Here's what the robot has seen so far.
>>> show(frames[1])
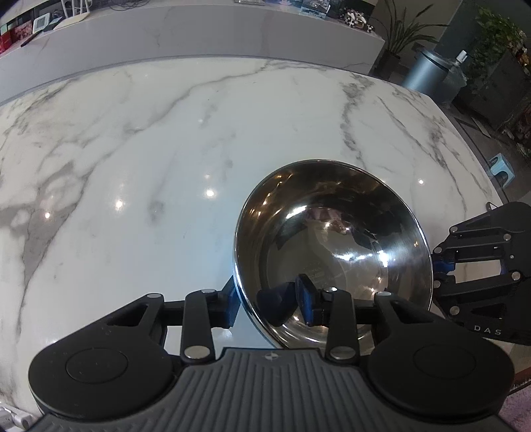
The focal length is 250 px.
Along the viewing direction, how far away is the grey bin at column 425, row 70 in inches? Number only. 47.4
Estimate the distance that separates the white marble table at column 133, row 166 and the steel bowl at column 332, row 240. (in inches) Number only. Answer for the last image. 7.4
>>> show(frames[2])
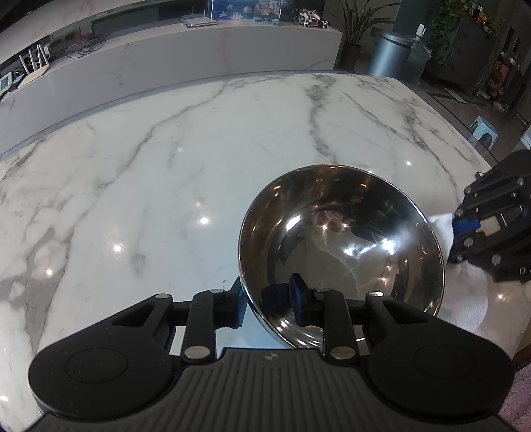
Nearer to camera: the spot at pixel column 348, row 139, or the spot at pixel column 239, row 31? spot at pixel column 348, row 139
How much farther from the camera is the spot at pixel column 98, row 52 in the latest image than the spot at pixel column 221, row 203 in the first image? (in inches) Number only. 20.8
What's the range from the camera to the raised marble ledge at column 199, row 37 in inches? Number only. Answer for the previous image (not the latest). 37.5
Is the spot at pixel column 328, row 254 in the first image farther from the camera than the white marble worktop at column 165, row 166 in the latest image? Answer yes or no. No
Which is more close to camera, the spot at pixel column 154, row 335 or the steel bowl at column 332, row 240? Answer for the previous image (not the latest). spot at pixel column 154, row 335
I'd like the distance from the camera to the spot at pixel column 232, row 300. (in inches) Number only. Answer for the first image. 4.4
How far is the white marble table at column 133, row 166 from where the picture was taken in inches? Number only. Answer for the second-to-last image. 8.0
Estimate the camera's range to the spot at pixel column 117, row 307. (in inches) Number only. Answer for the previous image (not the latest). 5.8
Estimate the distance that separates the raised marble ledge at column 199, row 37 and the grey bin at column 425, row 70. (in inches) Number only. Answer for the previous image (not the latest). 56.5
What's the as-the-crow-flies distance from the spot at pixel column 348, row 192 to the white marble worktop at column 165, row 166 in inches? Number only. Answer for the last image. 7.3
